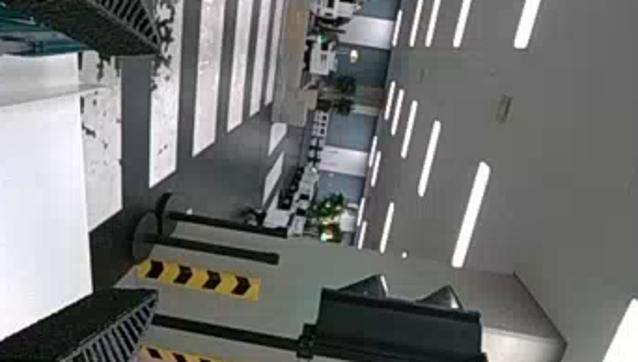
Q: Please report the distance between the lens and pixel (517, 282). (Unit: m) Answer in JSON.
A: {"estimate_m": 3.101}
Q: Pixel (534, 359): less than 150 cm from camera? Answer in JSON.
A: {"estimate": false}
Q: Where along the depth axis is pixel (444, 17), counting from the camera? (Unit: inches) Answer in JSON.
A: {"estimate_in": 280.2}
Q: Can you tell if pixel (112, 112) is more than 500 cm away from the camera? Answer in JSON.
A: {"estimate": false}
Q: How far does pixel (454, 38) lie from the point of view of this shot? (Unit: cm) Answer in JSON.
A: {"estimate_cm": 630.4}
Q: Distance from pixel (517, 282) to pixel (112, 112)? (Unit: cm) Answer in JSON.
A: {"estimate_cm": 298.6}
